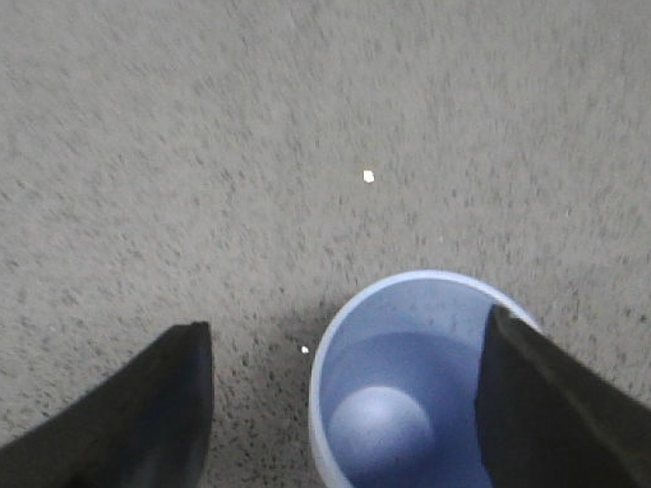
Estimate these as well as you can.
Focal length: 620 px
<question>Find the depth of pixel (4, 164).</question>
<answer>roughly 32.6 centimeters</answer>
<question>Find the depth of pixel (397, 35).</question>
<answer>roughly 39.1 centimeters</answer>
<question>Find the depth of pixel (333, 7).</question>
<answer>roughly 39.7 centimeters</answer>
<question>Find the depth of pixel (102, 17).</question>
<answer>roughly 37.4 centimeters</answer>
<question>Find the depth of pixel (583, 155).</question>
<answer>roughly 36.4 centimeters</answer>
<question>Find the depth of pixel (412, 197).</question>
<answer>roughly 34.0 centimeters</answer>
